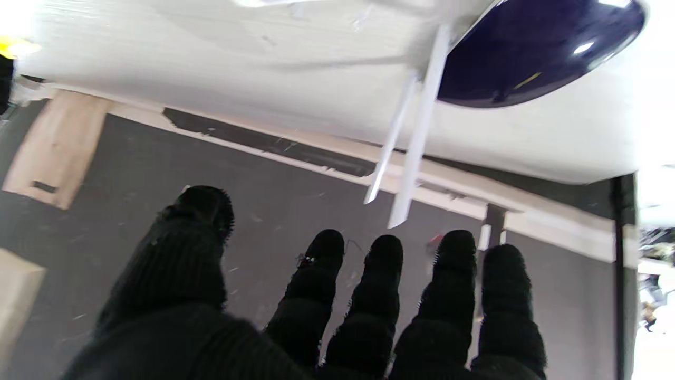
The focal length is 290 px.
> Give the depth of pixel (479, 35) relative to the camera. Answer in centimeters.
Roughly 25.9 centimeters from the viewpoint.
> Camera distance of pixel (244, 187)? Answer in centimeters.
It's 72.9 centimeters away.
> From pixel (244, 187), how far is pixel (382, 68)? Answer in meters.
The distance is about 0.480 meters.
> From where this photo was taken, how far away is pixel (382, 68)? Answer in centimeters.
It's 37.6 centimeters away.
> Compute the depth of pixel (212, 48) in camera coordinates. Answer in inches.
The camera is 16.6 inches from pixel (212, 48).
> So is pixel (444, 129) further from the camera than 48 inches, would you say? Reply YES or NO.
NO
